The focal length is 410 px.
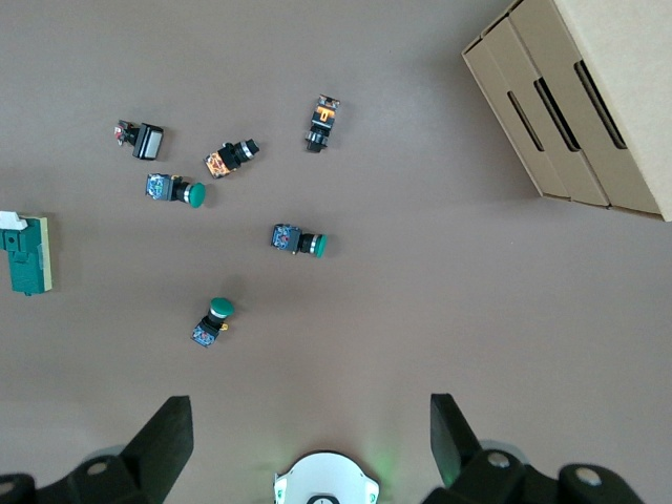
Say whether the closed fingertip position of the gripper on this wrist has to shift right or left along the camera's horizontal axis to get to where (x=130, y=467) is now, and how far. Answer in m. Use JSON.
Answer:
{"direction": "left", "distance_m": 0.047}

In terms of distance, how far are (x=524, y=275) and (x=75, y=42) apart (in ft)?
2.479

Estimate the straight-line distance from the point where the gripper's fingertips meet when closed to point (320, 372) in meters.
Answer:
0.544

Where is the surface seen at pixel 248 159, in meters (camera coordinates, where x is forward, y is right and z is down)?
(0.591, -0.131, -0.138)

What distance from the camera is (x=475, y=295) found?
65.0 centimetres

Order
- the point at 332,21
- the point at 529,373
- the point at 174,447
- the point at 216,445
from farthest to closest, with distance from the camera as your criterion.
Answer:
1. the point at 216,445
2. the point at 529,373
3. the point at 332,21
4. the point at 174,447

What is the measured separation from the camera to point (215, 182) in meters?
0.619

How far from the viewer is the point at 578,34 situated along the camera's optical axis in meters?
0.333

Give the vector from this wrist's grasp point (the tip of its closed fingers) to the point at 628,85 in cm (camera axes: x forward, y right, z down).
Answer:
(17.6, 25.6, -20.2)

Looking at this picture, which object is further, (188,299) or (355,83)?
(188,299)

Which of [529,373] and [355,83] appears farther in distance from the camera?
[529,373]

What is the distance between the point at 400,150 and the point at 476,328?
31.1 centimetres

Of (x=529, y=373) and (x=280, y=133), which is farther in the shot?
(x=529, y=373)

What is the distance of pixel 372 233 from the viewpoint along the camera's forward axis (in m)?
0.631

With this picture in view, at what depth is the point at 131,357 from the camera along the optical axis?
0.691 meters

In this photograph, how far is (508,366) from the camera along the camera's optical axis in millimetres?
677

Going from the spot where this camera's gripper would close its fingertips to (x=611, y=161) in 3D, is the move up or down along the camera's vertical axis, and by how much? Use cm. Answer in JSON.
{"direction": "up", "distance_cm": 14.9}

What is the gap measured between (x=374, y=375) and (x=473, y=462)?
60.2cm

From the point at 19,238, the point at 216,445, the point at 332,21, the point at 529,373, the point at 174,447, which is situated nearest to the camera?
the point at 174,447

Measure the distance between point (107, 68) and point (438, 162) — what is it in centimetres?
50.3

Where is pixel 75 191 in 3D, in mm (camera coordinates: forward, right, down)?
(628, -411, -97)

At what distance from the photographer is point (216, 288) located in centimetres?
65.8

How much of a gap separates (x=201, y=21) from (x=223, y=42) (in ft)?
0.133

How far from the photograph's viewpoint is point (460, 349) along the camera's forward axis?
26.45 inches

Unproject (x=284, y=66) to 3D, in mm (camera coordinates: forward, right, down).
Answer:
(579, -78, -268)

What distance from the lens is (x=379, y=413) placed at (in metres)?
0.704

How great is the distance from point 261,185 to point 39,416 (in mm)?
587
